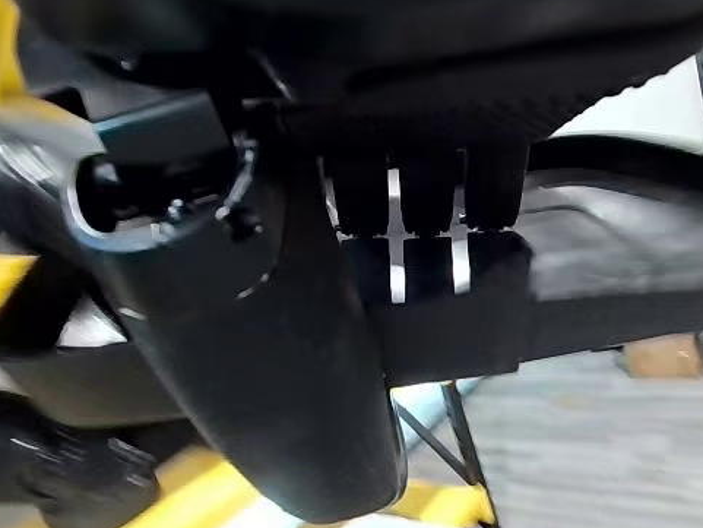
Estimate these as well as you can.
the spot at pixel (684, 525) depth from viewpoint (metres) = 0.979
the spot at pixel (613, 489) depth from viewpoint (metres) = 1.192
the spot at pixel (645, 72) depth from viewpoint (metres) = 0.054
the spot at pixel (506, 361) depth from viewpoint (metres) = 0.101
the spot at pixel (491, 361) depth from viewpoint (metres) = 0.100
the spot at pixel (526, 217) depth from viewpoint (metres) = 0.159
